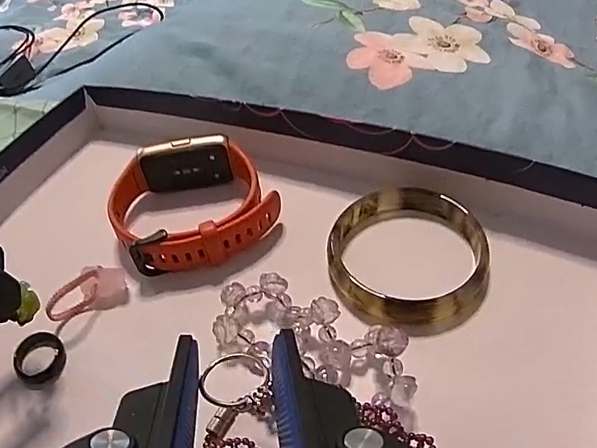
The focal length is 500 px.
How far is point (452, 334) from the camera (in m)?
0.154
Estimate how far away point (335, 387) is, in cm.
9.9
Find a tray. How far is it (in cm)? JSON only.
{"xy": [557, 377], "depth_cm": 13.3}
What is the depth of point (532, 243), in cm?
17.2
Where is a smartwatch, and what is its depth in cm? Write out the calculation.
Location: (204, 163)
Opposite edges: (122, 242), (251, 163)
Size in the image = √((251 − 122)² + (242 − 163)²) = 151 px
True size ≈ 6.5 cm
Depth = focal length × true size / size in the image = 500 × 6.5 / 151 = 21.5 cm
